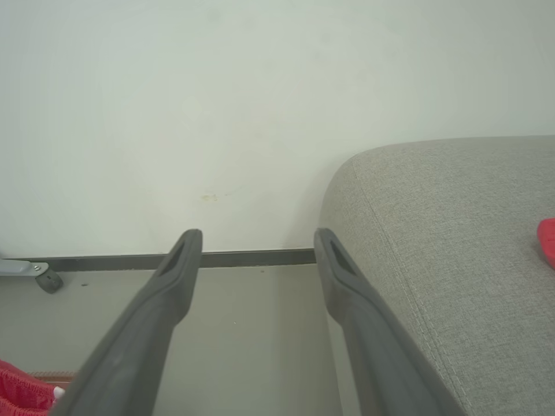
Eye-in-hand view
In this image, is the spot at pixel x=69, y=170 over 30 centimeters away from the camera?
yes
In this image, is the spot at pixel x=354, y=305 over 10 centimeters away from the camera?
no
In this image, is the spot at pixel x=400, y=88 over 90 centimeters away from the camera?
no
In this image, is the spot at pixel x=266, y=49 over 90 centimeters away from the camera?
no
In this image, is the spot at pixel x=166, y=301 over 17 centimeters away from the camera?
no
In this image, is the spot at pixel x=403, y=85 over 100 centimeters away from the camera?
no
